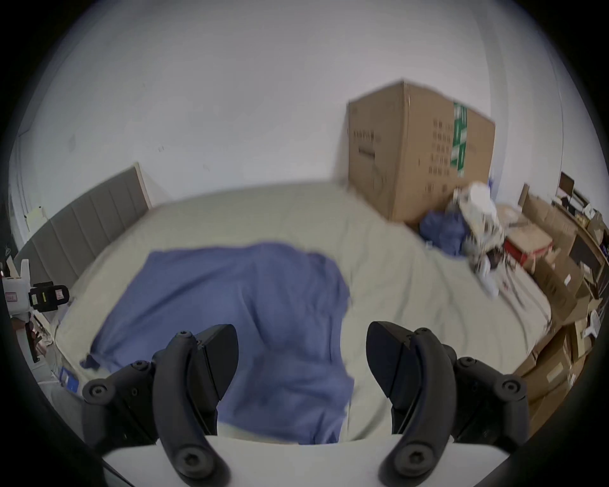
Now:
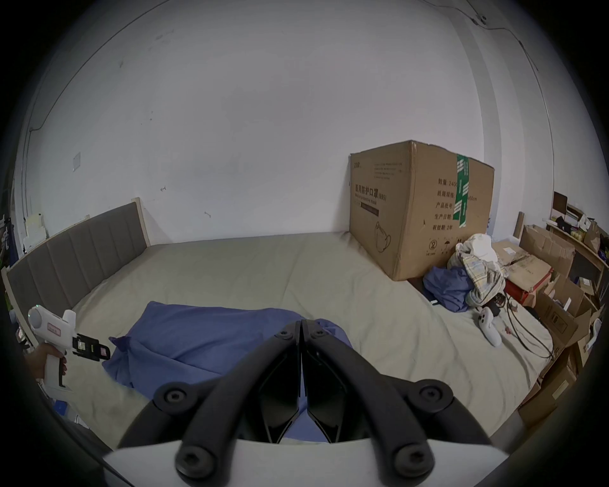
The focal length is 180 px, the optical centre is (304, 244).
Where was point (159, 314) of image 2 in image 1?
[158, 261]
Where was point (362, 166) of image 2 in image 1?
[359, 111]
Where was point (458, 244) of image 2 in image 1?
[455, 190]
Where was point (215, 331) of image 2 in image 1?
[210, 266]
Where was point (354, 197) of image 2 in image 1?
[352, 143]
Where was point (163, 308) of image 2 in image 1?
[162, 255]
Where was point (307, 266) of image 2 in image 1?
[303, 207]
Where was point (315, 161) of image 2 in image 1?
[312, 110]
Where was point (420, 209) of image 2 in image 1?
[414, 149]
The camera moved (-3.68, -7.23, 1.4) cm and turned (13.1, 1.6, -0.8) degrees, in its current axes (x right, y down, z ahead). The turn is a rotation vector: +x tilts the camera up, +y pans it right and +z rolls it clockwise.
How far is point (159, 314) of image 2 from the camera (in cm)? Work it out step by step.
In image 1: (158, 261)
Lens distortion: too large to triangulate
Estimated depth: about 43.6 cm
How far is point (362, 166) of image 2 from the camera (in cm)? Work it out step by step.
In image 1: (359, 111)
Lens distortion: too large to triangulate
Estimated depth: about 84.8 cm
